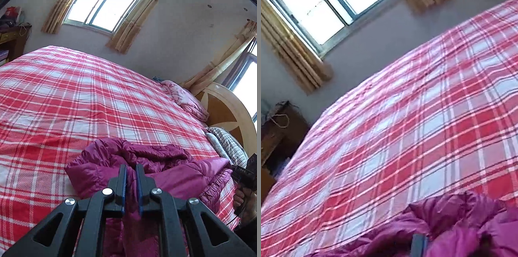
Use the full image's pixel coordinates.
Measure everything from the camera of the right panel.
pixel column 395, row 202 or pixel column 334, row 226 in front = Pixel column 395, row 202.
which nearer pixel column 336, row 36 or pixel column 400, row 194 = Pixel column 400, row 194.
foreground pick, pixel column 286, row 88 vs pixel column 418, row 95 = Pixel column 418, row 95.
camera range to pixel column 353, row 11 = 91.0 in.
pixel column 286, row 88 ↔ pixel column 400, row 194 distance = 102.9 in.
